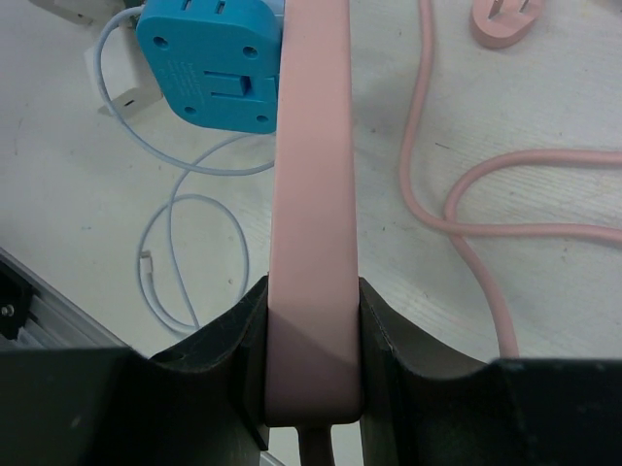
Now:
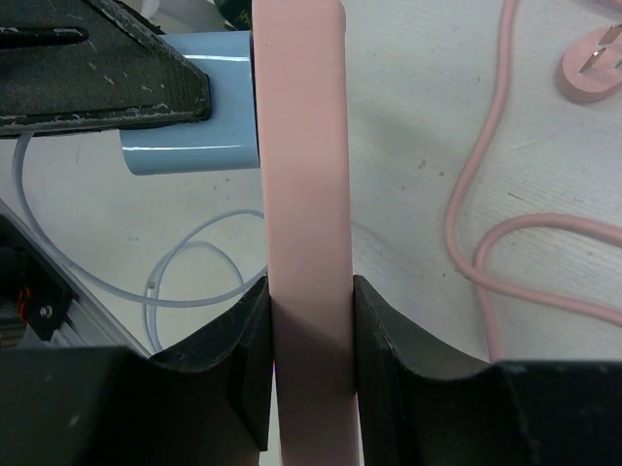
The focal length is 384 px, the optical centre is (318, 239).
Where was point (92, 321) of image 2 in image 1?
[59, 315]
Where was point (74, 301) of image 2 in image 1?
[35, 297]
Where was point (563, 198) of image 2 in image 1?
[485, 143]
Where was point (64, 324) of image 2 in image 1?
[29, 321]
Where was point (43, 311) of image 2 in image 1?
[4, 310]
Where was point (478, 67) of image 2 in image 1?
[399, 21]
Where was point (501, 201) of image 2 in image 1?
[430, 152]
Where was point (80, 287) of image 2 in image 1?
[40, 283]
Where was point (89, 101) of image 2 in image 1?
moved
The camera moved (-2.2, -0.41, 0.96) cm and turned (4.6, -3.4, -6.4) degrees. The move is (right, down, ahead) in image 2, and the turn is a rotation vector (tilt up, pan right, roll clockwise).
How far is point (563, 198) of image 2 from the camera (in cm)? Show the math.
In image 1: (485, 143)
Lens distortion: small
Without the rotation = (485, 143) rotated by (-4.6, 3.4, 6.4) degrees = (518, 193)
Shift in x = 518 - 563 = -45 px
Pixels from centre = 518 - 318 = 200 px
Depth = (focal length * move right - pixels from centre * move ahead) / shift = (384 * (-2.2) - 200 * 0.96) / (-45) = (-844.8 - 192) / (-45) = -1036.8 / (-45) = 23.0 cm
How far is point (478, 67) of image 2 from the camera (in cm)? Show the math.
In image 1: (399, 21)
Lens distortion: small
Without the rotation = (399, 21) rotated by (-4.6, 3.4, 6.4) degrees = (441, 68)
Shift in x = 441 - 478 = -37 px
Pixels from centre = 441 - 318 = 123 px
Depth = (focal length * move right - pixels from centre * move ahead) / shift = (384 * (-2.2) - 123 * 0.96) / (-37) = (-844.8 - 118.08) / (-37) = -962.88 / (-37) = 26.0 cm
